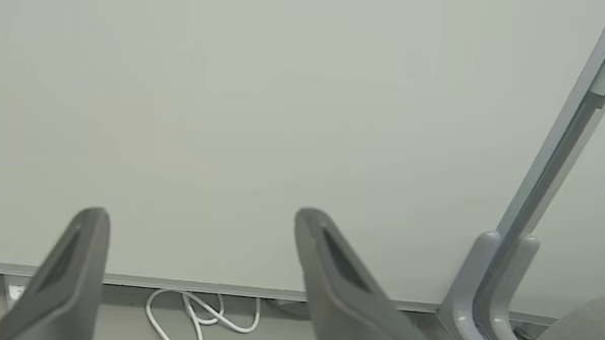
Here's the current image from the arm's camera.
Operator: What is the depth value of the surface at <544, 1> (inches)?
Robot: 27.7 in.
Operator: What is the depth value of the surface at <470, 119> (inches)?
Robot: 30.0 in.
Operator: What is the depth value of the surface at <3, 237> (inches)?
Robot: 26.1 in.
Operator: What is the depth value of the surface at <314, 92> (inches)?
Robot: 26.8 in.
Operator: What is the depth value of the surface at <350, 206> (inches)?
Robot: 30.9 in.
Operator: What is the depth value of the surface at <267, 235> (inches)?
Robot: 30.4 in.
